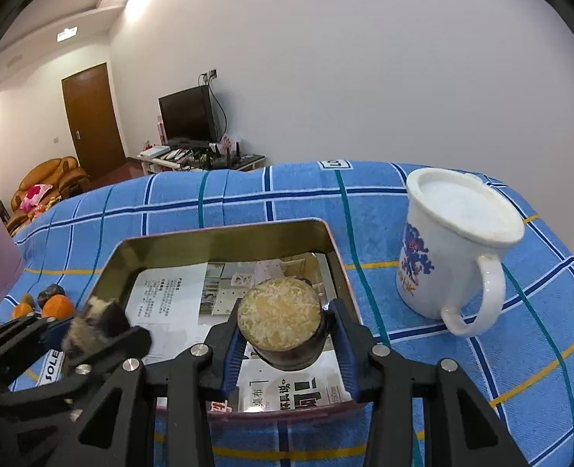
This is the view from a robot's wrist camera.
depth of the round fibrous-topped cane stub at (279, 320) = 3.5 inches.
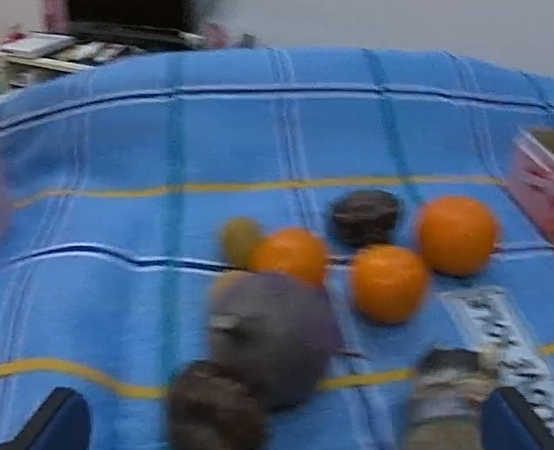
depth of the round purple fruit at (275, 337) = 6.2 inches.
